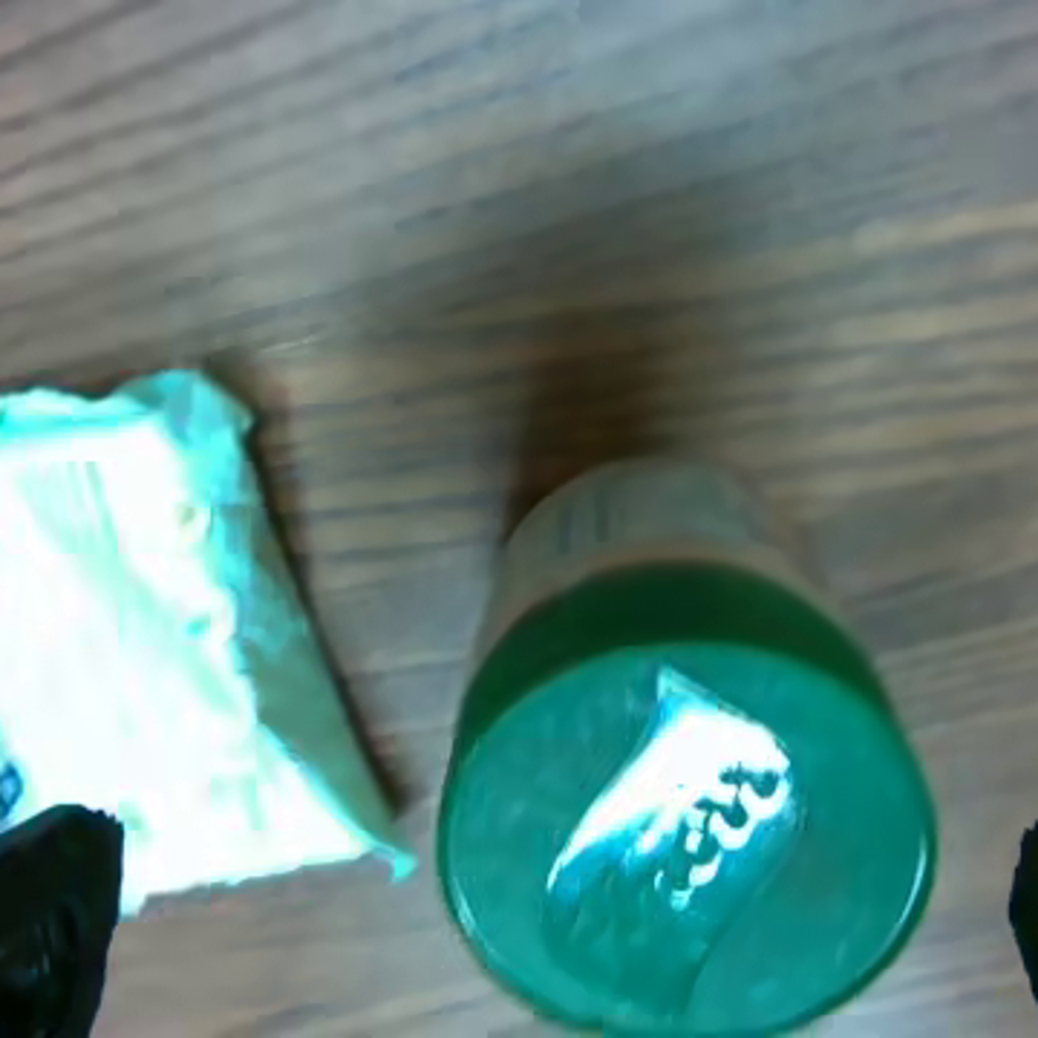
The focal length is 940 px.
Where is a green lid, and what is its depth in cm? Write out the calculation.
Pixel: (690, 834)
Endpoints: (445, 798), (926, 798)
Span in the image = 926 - 445 = 481 px
Physical span ~ 5.8 cm
Depth = focal length * physical span / span in the image = 940 * 5.8 / 481 = 11.3 cm
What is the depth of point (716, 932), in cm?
11.8
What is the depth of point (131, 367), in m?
0.19
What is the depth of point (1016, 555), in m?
0.20
